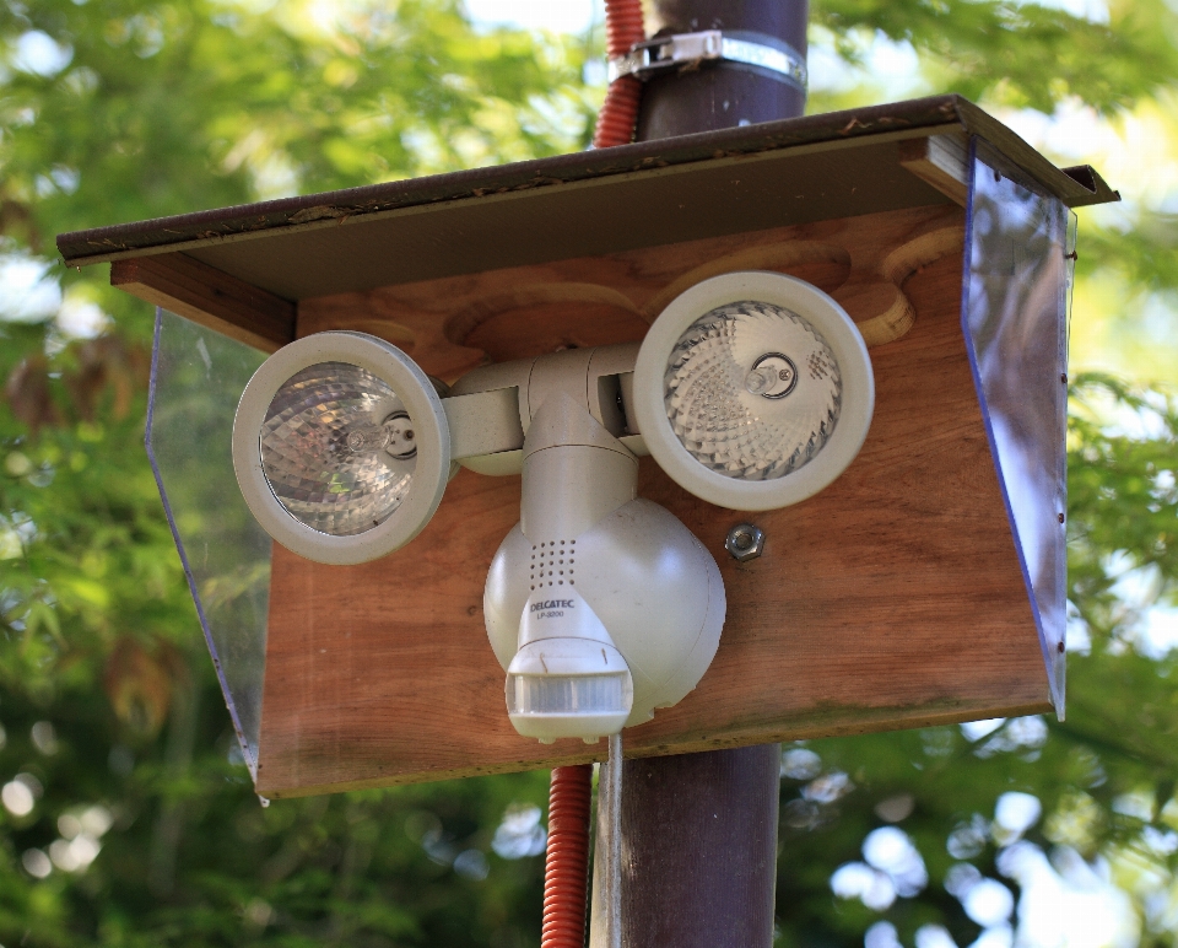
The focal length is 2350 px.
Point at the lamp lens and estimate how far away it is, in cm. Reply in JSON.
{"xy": [752, 391], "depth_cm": 115.3}
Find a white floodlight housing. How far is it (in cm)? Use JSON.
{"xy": [577, 464], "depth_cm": 121.6}
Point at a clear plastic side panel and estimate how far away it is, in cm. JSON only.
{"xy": [1026, 375], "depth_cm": 119.3}
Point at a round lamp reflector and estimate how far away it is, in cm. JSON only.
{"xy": [752, 389], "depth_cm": 115.3}
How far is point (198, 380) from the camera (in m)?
1.375
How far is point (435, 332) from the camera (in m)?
1.357
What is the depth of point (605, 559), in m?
1.188
